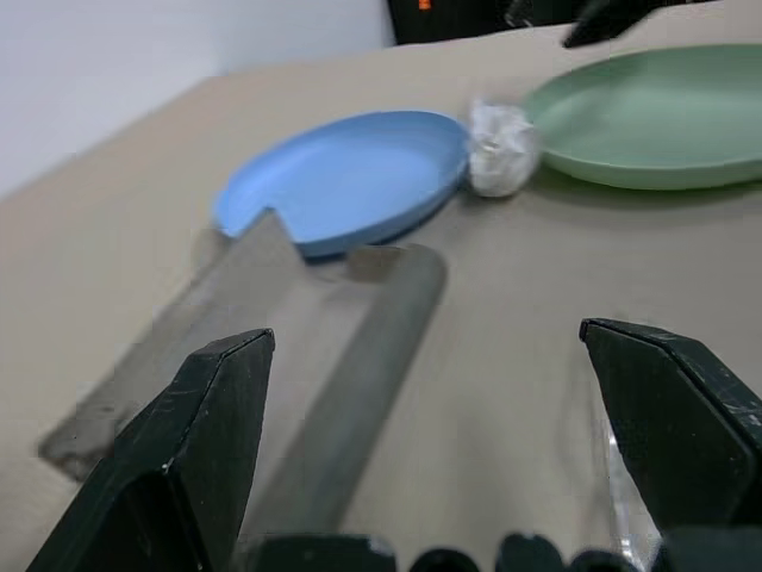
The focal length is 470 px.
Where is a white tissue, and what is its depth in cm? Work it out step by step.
Position in the image: (504, 157)
Endpoints: (503, 196), (506, 106)
Size in the image = sqrt((506 - 503)^2 + (196 - 106)^2) = 90 px
Actual size ≈ 5.9 cm
Distance from the camera = focal length * actual size / size in the image = 470 * 5.9 / 90 = 30.8 cm
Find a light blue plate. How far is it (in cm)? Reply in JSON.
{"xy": [393, 175], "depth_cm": 35.4}
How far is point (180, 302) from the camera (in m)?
0.198
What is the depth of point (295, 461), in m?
0.157
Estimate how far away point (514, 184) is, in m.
0.296
